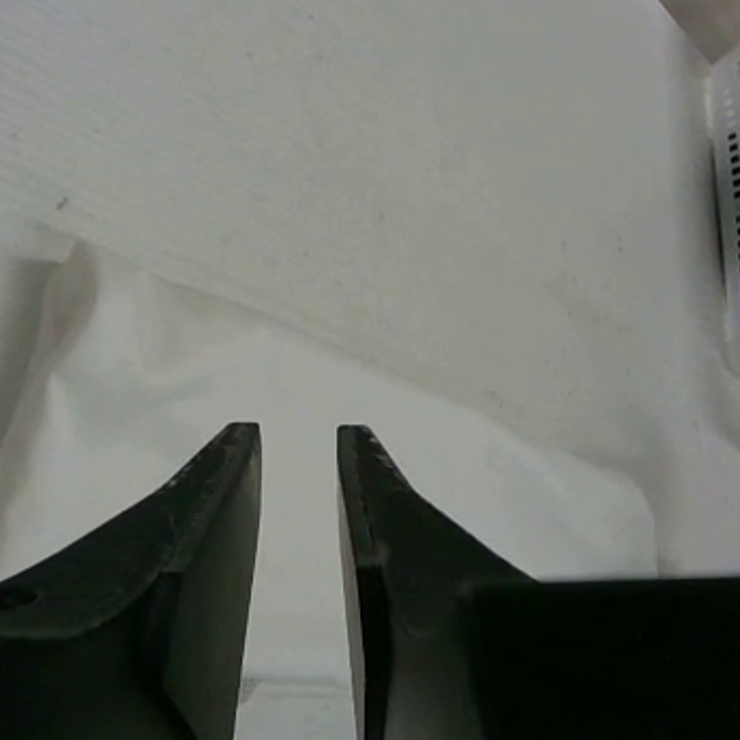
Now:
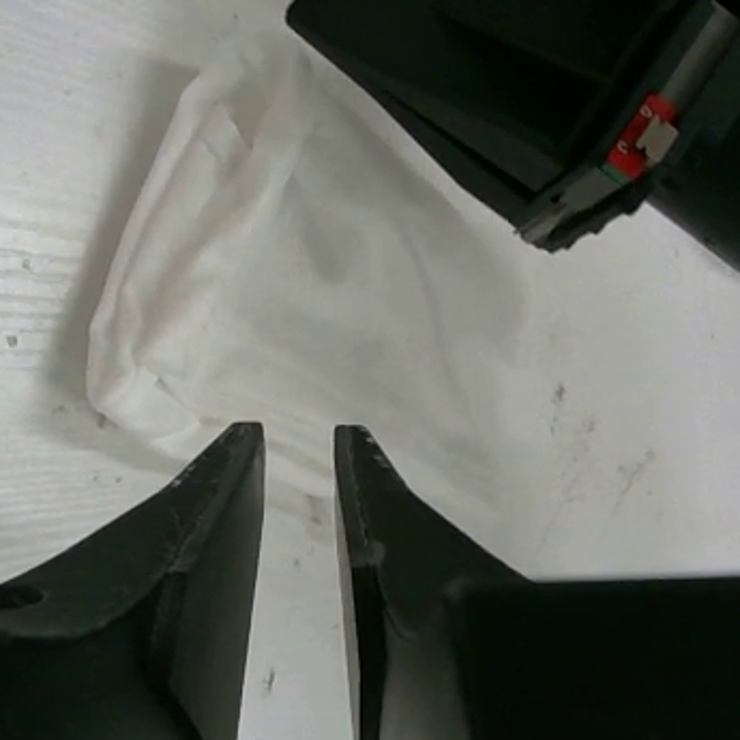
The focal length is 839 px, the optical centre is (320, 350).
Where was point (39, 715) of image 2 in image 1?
on the gripper
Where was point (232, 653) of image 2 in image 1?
on the gripper
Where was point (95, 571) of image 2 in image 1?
on the gripper
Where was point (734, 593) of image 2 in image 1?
on the gripper
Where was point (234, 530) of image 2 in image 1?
on the gripper
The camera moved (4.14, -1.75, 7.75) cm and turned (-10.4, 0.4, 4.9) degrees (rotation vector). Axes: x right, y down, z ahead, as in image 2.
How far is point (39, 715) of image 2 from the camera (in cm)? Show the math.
Match in image 1: it moves with the camera, so can't triangulate
Depth: about 4.5 cm
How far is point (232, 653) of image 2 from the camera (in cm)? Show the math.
Match in image 1: it moves with the camera, so can't triangulate
Depth: about 10.2 cm
